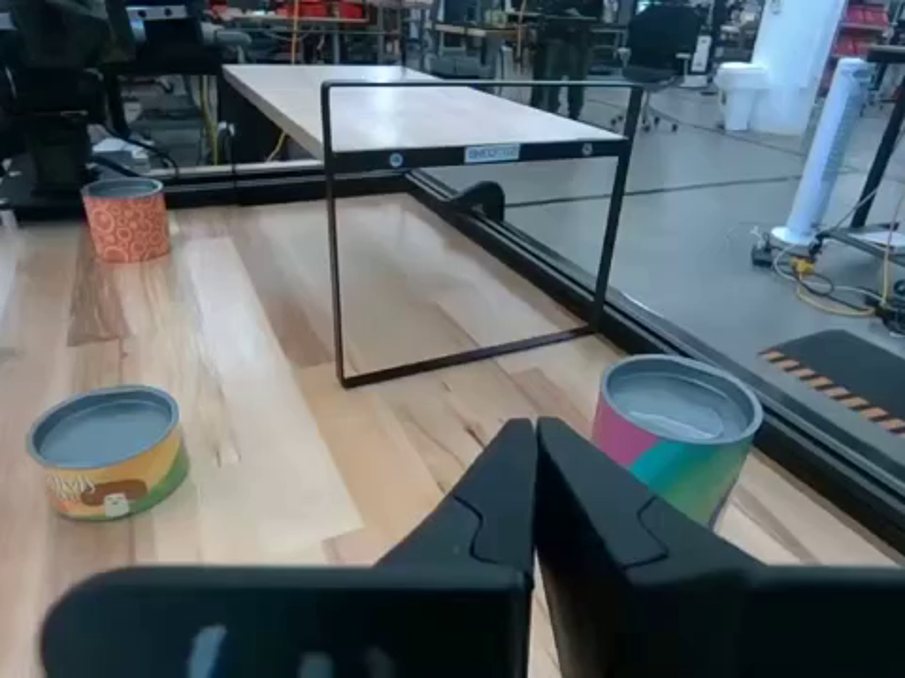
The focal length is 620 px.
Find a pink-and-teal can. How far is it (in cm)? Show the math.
Pixel: (679, 413)
Edges: (602, 390), (741, 462)
Size in pixels = √((741 − 602)² + (462 − 390)²) = 157 px
Actual size ≈ 5.9 cm
Distance = focal length × actual size / size in pixels = 620 × 5.9 / 157 = 23.3 cm
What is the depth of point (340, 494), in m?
0.306
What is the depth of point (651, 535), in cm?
6.5
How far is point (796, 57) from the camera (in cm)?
371.7
